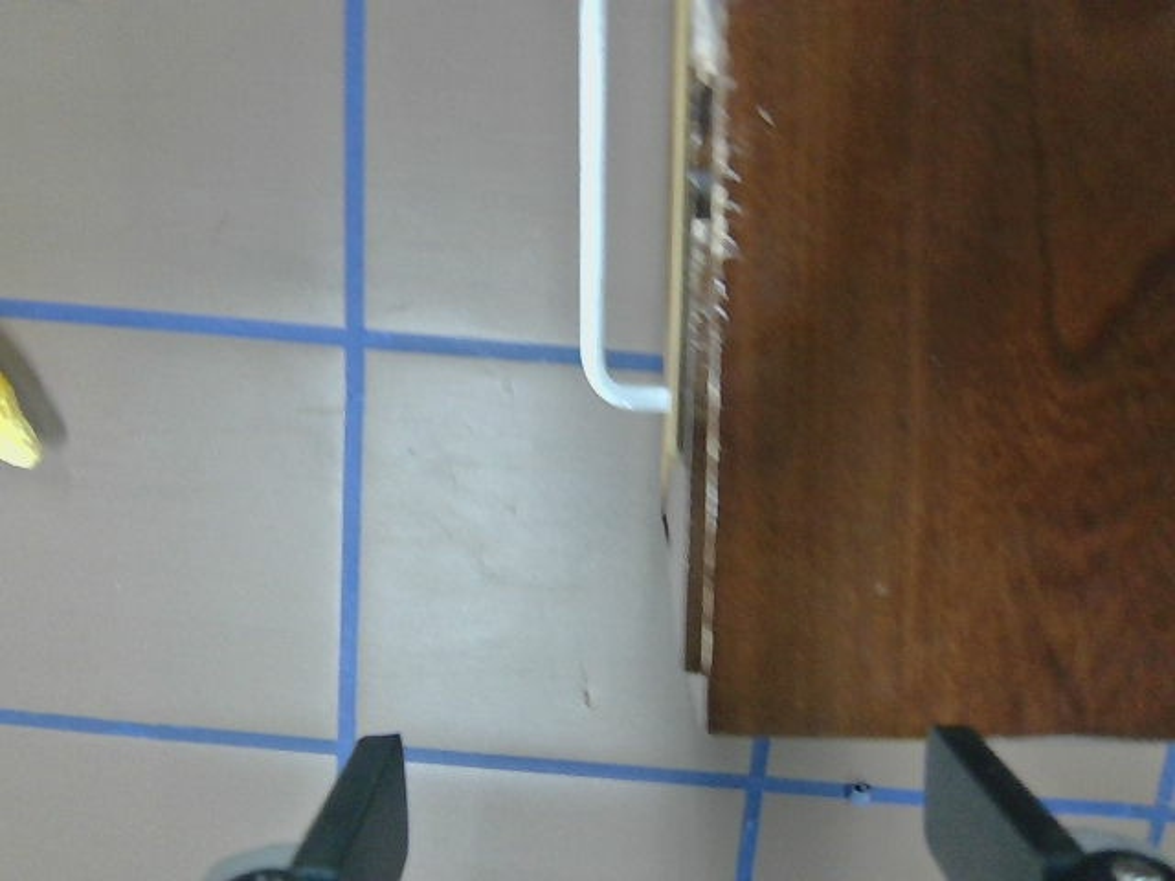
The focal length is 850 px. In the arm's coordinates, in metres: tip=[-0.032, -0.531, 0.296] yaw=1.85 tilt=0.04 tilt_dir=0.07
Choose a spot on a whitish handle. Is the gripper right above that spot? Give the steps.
Whitish handle: at (647, 399)
Where the gripper would land: (623, 465)
Offset right in the picture ≈ 0.007 m
Offset up in the picture ≈ 0.050 m
Picture right, in the arm's axes = (cos(yaw), sin(yaw)) = (cos(1.85), sin(1.85)) = (-0.276, 0.961)
Picture up, in the arm's axes = (-sin(yaw), cos(yaw)) = (-0.961, -0.276)
Move = offset right × picture right + offset up × picture up = 0.007 × (-0.276, 0.961) + 0.050 × (-0.961, -0.276) = (-0.050, -0.007) m
New position = tip + move = (-0.032, -0.531) + (-0.050, -0.007) = (-0.082, -0.538) m
Distance to move = √((-0.050)² + (-0.007)²) = 0.050 m
Lined up (within 0.02 m)? 0.050 ≥ 0.02, so no
